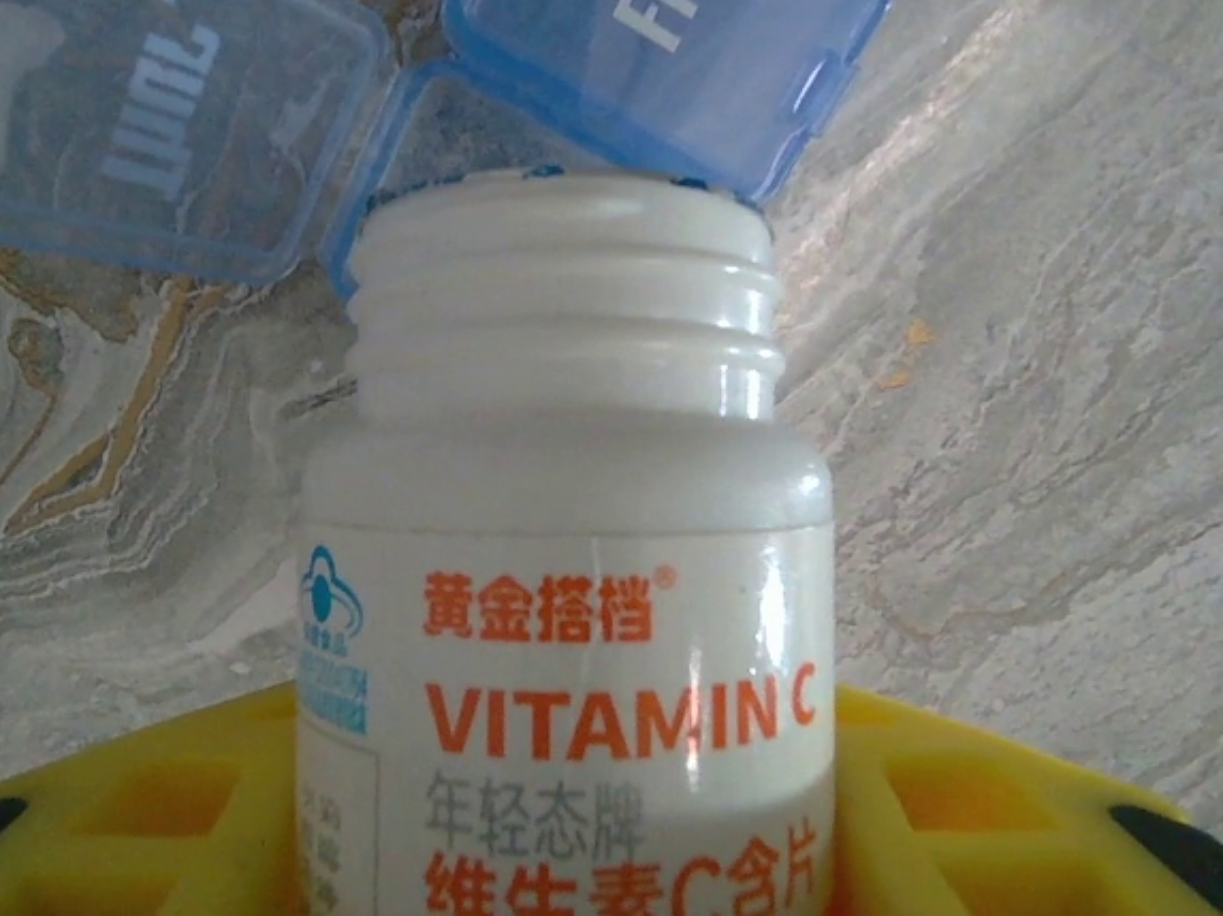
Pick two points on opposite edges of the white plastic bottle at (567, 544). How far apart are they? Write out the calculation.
Actual span ≈ 4.3 cm
Endpoints: (297, 544), (831, 544)
Span in the image = 831 − 297 = 534 px
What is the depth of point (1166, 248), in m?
0.12
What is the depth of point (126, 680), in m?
0.13
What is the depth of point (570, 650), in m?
0.06
